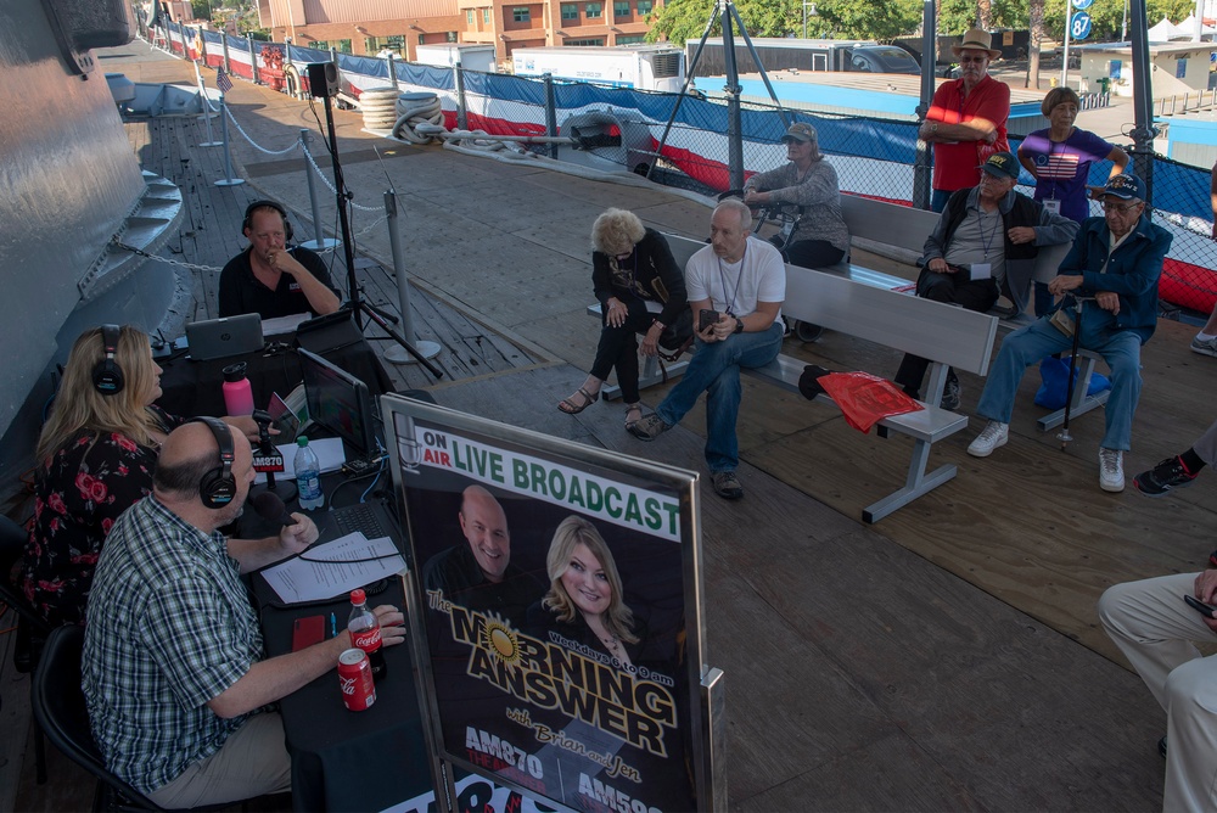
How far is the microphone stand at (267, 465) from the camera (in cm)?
365.4
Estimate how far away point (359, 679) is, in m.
2.410
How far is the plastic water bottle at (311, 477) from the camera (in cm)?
349.4
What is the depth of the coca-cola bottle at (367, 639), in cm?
250.8
